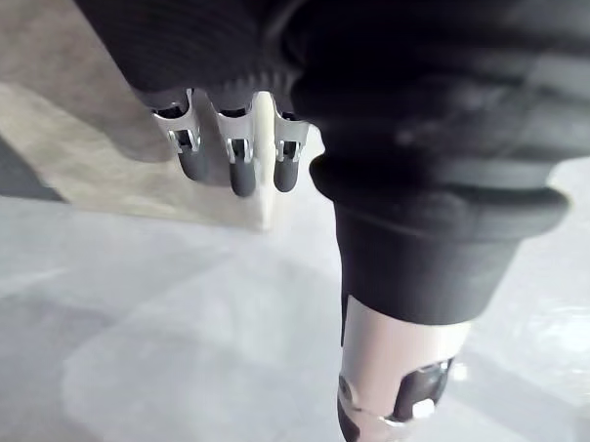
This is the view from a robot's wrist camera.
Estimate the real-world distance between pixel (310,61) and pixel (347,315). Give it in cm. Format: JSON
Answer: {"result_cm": 5.8}
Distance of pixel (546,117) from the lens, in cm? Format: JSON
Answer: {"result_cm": 4.7}
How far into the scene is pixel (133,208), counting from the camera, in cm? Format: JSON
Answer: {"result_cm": 17.8}
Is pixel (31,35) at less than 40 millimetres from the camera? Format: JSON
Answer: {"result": false}
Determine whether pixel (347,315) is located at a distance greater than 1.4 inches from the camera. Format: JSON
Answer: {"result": true}
